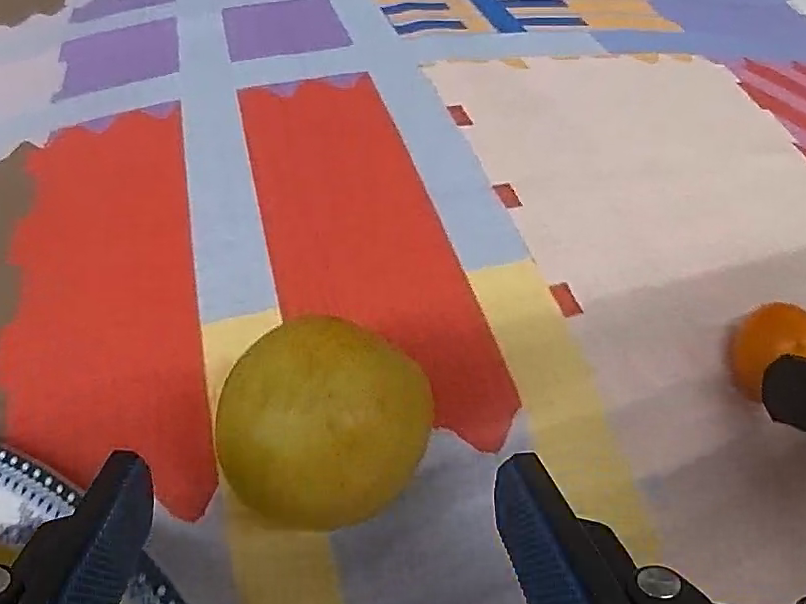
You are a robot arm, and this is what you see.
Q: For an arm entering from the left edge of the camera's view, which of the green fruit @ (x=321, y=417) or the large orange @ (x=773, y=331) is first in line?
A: the green fruit
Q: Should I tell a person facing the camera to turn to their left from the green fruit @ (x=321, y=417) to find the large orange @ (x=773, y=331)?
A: yes
